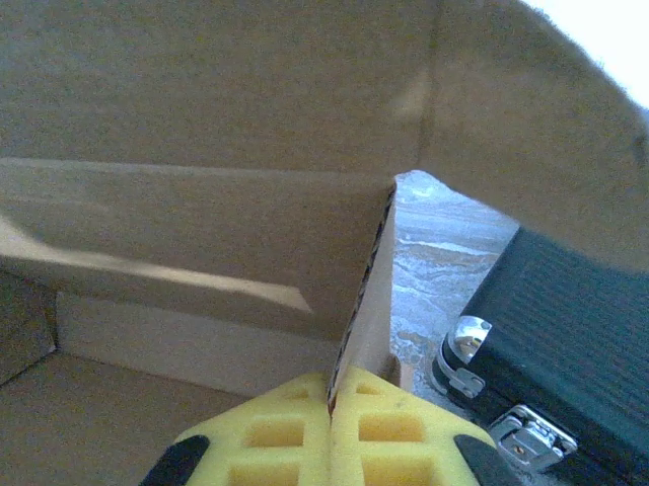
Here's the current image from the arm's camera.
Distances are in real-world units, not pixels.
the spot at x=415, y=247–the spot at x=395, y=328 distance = 6.9cm
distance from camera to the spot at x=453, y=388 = 20.0cm
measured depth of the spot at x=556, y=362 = 16.5cm
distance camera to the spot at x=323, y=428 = 6.6cm
